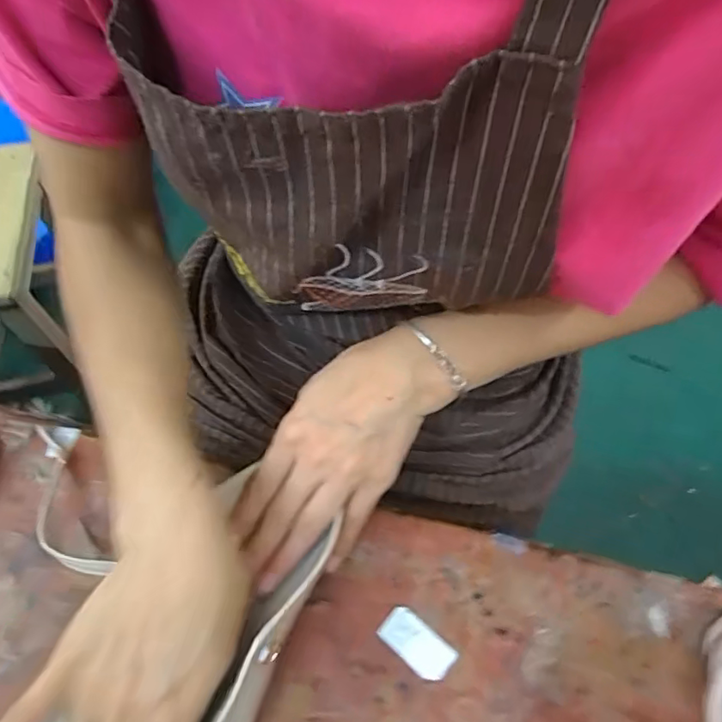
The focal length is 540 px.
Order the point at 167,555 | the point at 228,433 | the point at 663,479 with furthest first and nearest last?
1. the point at 663,479
2. the point at 228,433
3. the point at 167,555

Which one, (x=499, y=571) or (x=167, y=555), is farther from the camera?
(x=499, y=571)

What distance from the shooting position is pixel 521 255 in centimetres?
24.1

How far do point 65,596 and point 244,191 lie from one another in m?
0.262

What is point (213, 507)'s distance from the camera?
0.900 feet

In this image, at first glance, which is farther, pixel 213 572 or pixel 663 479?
pixel 663 479

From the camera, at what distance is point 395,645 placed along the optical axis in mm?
305

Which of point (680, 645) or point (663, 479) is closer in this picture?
point (680, 645)

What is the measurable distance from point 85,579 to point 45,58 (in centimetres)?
28.4

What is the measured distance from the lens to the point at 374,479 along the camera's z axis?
311mm

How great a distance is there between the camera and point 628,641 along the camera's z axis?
303 millimetres

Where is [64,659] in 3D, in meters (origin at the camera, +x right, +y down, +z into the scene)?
(-0.141, 0.142, 0.255)

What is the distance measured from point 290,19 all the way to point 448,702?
0.331 meters

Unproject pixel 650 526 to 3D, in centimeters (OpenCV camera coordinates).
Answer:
(55.3, 31.6, 102.3)

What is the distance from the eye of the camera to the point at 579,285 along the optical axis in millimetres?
256

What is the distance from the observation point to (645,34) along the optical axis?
0.561 feet

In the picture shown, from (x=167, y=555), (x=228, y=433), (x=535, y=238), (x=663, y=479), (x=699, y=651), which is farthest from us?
(x=663, y=479)

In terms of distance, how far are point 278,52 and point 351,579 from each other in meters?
0.279

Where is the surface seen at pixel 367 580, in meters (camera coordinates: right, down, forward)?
(0.004, 0.133, 0.323)

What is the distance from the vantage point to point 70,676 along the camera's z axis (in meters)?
0.252

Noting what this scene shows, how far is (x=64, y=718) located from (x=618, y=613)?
0.295m

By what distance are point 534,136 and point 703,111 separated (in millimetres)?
55

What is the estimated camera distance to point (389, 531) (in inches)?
13.26
